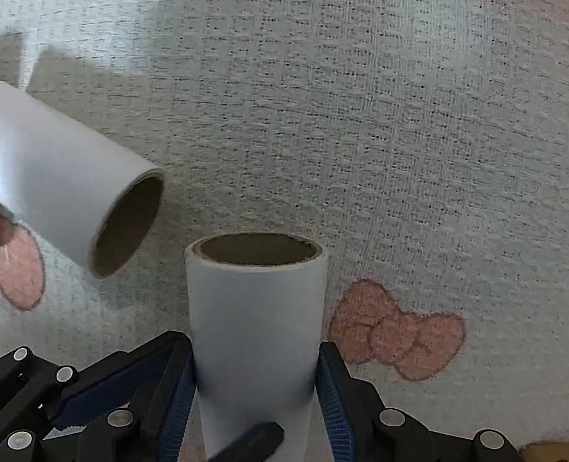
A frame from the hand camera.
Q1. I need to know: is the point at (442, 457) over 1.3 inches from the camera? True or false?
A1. true

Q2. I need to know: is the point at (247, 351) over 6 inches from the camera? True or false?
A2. false

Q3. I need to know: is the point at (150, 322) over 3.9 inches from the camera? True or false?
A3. true

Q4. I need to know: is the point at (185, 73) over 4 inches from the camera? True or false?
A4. true

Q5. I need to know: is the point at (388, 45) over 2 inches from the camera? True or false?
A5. true

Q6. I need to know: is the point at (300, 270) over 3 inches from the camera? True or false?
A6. true

